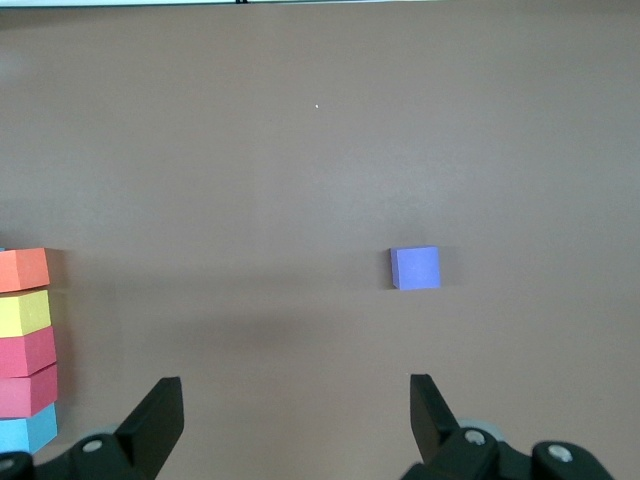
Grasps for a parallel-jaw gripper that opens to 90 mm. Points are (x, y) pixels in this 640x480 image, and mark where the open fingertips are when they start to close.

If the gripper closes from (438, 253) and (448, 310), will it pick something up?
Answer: No

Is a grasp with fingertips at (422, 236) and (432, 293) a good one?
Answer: Yes

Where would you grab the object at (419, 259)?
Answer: [[386, 268], [440, 264]]

